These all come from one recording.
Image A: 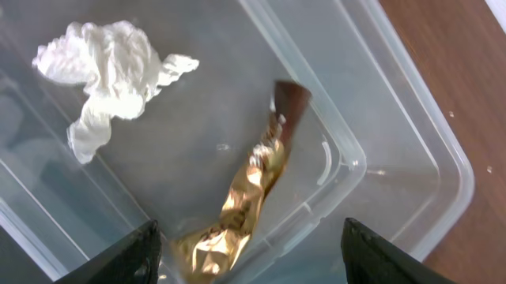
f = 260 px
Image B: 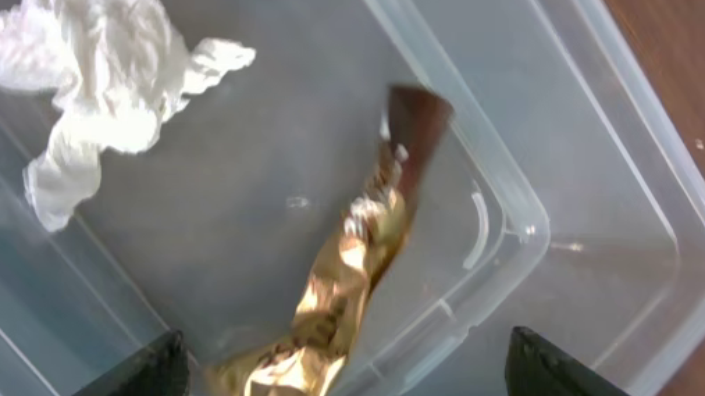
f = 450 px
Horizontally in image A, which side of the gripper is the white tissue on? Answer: left
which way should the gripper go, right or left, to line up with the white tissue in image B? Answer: left
